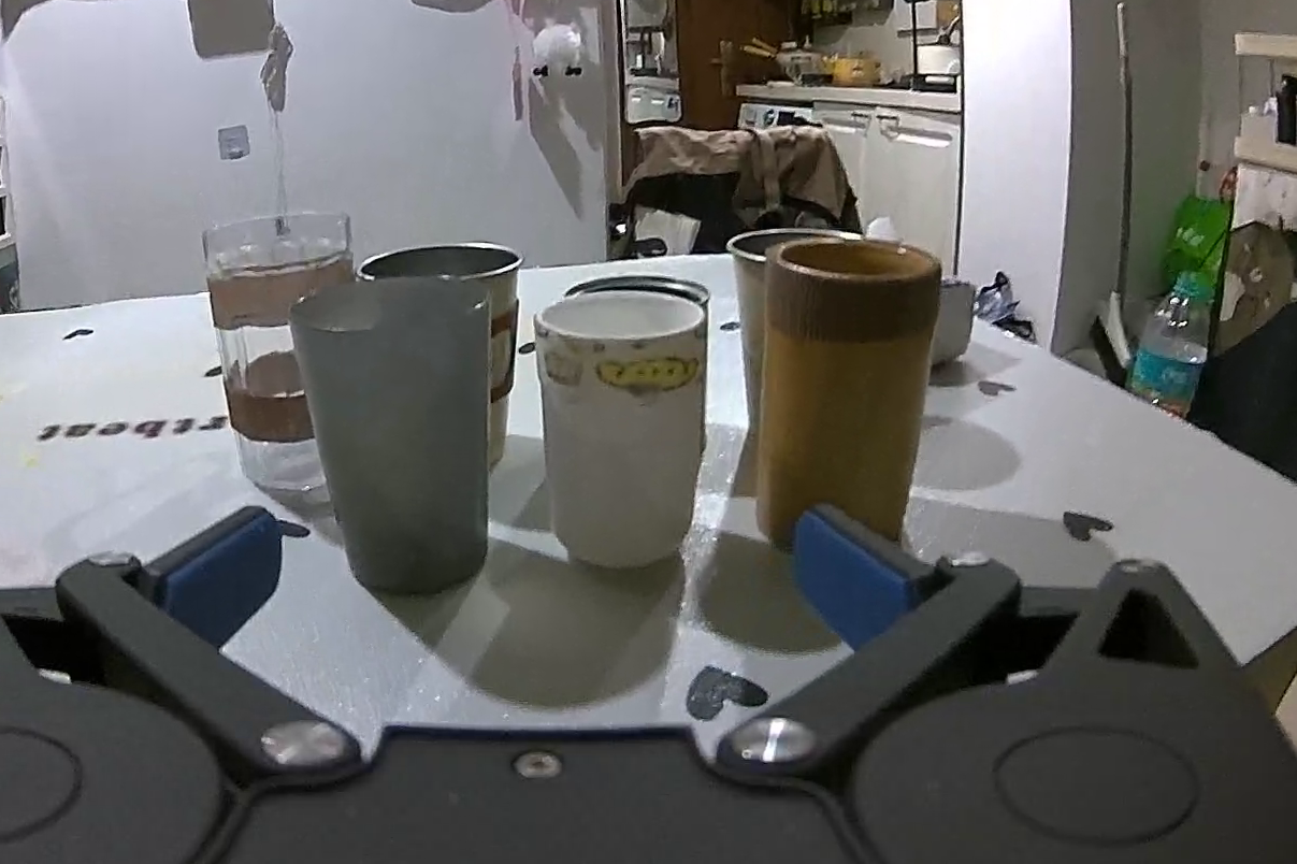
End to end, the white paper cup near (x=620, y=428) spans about 118 mm.
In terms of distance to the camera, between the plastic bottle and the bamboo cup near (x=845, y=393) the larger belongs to the plastic bottle.
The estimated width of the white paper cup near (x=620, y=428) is 61 mm.
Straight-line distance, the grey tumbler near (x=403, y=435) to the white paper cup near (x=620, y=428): 77 mm.
